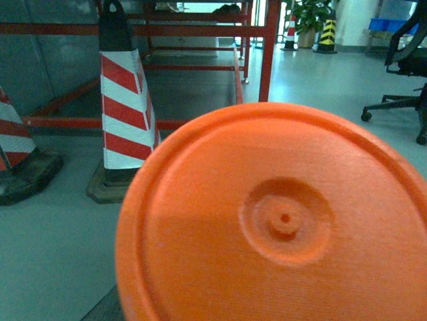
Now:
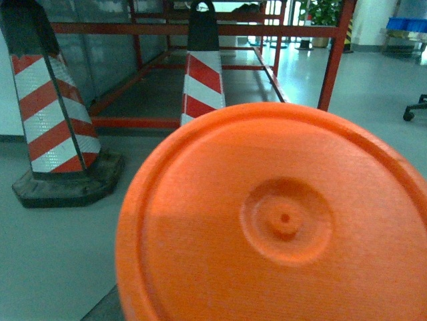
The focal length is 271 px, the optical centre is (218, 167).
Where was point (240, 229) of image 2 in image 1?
moved
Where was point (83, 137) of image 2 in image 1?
[8, 136]
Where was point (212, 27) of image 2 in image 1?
[120, 27]
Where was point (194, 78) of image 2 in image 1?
[108, 78]
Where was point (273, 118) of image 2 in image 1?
moved
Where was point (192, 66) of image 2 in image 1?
[105, 66]
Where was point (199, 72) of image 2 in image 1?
[113, 72]
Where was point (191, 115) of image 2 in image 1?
[109, 115]
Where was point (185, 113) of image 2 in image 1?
[103, 113]
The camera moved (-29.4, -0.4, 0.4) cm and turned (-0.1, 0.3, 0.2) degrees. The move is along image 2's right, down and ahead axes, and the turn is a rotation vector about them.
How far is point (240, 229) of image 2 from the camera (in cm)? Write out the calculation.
In image 1: it moved, so can't triangulate
Estimated depth ≈ 7.5 cm
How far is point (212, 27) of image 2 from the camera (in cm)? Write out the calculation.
In image 1: (120, 27)
Lens distortion: small
With the camera's turn undone = (120, 27) rotated by (0.1, -0.3, -0.2) degrees = (118, 26)
Shift in x = 118 − 212 = -94 px
Pixels from centre = 118 − 218 = -100 px
Depth = (focal length × move right − pixels from centre × move ahead) ÷ shift = (271 × (-29.4) − (-100) × 0.4) ÷ (-94) = (-7967.4 − (-40)) ÷ (-94) = -7927.4 ÷ (-94) = 84.3 cm
